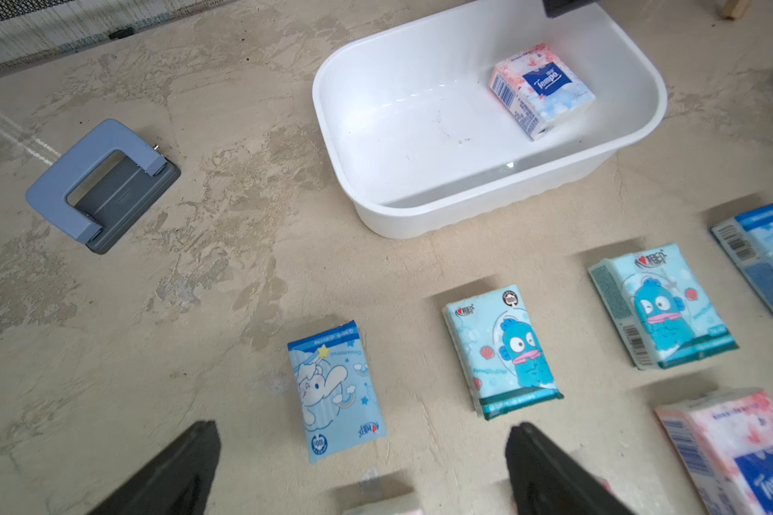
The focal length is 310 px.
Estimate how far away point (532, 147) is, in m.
0.274
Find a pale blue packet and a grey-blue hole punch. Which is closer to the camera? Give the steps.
Pale blue packet: pixel (344, 422), depth ≈ 19.2 cm
Grey-blue hole punch: pixel (96, 222), depth ≈ 27.1 cm
Compare the depths: 19.2 < 27.1
Closer: pale blue packet
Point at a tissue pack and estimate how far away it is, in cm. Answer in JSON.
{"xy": [671, 326], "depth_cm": 19.5}
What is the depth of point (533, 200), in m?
0.262
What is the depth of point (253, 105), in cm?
32.7
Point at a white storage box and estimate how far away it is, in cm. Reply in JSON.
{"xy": [435, 157], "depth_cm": 28.0}
